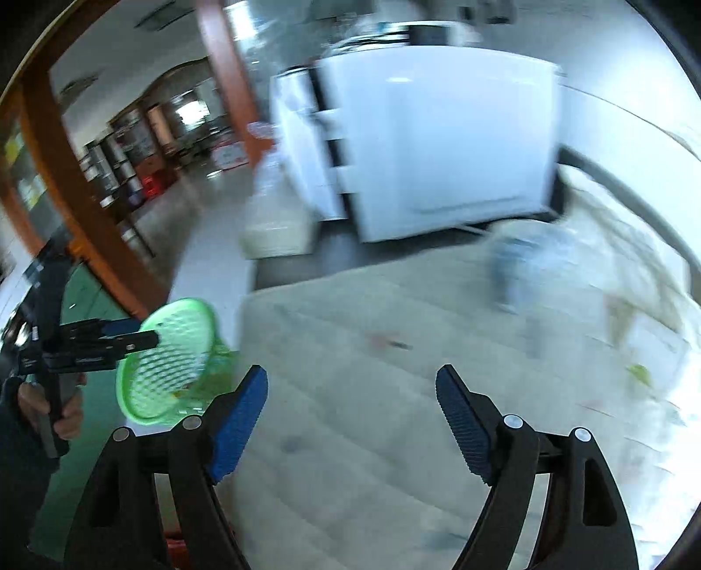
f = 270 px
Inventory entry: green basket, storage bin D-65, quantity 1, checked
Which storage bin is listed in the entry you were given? Bin D-65
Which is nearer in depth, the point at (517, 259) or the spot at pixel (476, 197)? the point at (517, 259)
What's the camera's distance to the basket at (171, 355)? 515 millimetres
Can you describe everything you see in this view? A pale, quilted-looking cloth covers the area in front of two dark gripper fingers, with a large white panel-like object behind it. On the left, a green basket sits near a hand holding another black device, and a wooden-framed opening leads to a room with shelves. Several things on the right are too blurred to identify.
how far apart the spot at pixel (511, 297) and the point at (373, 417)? 191 millimetres
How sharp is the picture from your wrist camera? Much of it is smeared by motion blur, especially toward the right side.
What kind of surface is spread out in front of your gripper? A pale, quilted-looking cloth
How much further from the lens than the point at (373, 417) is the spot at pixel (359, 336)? 55 millimetres
